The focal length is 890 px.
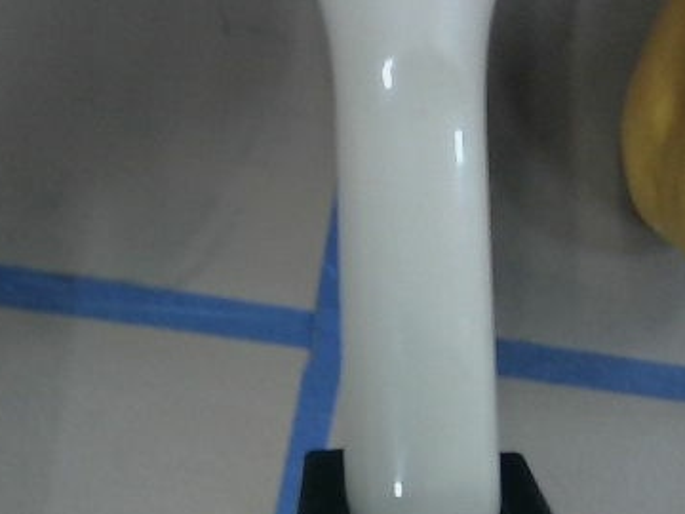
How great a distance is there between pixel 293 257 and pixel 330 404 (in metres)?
0.038

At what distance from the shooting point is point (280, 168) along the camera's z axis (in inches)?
8.36

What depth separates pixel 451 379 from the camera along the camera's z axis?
13.4 cm

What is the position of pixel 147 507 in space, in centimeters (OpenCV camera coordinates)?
(-4.8, 6.2, 21.9)

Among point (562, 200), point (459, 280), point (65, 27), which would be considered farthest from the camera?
point (562, 200)

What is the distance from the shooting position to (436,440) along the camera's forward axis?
13.3 centimetres

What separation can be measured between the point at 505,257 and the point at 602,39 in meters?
0.058

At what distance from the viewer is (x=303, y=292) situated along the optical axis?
217 millimetres

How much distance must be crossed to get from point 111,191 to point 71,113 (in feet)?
0.064

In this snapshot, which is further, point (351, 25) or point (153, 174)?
point (153, 174)

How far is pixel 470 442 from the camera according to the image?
0.134 m

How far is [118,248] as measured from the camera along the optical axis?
0.210 meters

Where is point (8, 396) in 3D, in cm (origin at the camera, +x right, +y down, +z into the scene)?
(-7.9, 3.3, 21.1)

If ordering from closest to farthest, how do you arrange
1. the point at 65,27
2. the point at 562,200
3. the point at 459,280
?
the point at 459,280 < the point at 65,27 < the point at 562,200

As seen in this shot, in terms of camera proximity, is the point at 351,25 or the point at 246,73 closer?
the point at 351,25

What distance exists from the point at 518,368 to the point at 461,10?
0.114m

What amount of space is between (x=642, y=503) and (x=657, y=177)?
0.312ft

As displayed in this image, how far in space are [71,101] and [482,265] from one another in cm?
11.1

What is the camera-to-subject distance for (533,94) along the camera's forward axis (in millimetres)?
219

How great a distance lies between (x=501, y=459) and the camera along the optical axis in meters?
0.148

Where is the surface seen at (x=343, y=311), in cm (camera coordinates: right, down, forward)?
(0.0, 0.9, 14.1)

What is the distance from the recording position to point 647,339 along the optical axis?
0.761 ft

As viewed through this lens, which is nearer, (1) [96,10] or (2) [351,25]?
(2) [351,25]
